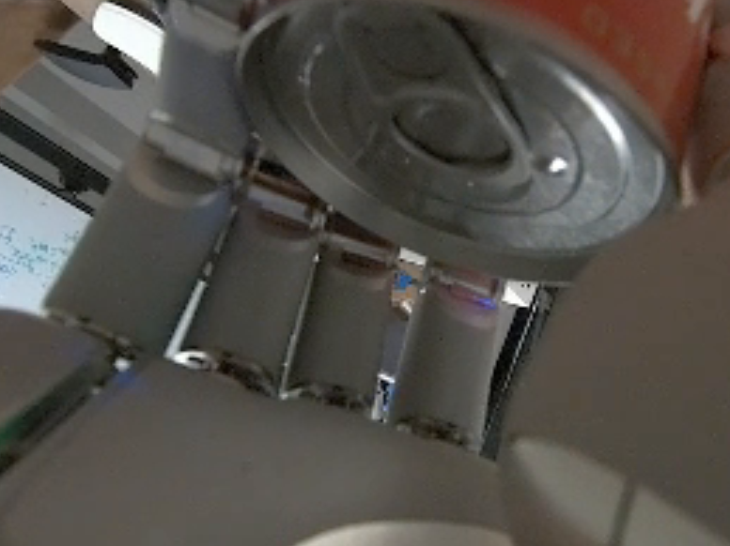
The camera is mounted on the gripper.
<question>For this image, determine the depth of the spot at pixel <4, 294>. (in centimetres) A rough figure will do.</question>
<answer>186 cm</answer>
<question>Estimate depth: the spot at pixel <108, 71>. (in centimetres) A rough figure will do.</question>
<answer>136 cm</answer>
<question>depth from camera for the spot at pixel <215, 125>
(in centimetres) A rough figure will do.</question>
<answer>10 cm</answer>
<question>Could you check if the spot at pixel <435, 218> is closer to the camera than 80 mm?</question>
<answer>no</answer>
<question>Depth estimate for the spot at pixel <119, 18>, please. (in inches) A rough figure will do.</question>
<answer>41 in</answer>
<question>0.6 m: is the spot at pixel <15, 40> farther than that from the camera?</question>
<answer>yes</answer>
